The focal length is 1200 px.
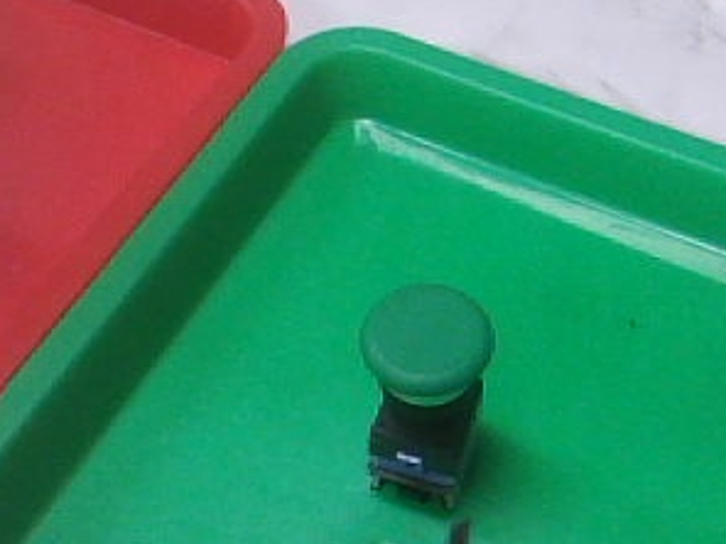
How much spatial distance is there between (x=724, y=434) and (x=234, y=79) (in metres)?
0.224

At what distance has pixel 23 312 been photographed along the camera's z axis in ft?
1.320

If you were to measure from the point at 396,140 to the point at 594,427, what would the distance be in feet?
0.486

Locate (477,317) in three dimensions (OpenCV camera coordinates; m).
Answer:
(0.033, 0.013, 0.344)

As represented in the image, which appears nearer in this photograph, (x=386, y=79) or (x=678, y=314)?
(x=678, y=314)

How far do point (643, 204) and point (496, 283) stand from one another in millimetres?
65

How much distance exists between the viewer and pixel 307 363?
0.424m

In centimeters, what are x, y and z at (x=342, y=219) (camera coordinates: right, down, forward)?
(-0.8, -2.0, 46.3)

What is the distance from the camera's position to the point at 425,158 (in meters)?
0.481

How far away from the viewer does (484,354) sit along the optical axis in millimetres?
337

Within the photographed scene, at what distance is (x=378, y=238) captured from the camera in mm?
457

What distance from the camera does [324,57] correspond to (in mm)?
476

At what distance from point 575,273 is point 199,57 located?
18.6 cm

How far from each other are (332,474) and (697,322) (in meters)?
0.143

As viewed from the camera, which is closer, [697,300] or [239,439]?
[239,439]

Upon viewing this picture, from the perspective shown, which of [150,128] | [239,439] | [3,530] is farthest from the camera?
[150,128]

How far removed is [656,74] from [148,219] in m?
0.224

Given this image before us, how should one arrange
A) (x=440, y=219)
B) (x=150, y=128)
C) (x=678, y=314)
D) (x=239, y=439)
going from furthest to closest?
(x=150, y=128), (x=440, y=219), (x=678, y=314), (x=239, y=439)

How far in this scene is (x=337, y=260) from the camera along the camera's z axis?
451 mm

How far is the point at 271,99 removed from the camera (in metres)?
0.463

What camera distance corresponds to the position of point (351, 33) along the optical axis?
1.587 ft

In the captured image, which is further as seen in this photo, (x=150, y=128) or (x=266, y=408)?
(x=150, y=128)

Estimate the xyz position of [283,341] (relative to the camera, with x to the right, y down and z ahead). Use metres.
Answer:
(-0.028, 0.025, 0.430)
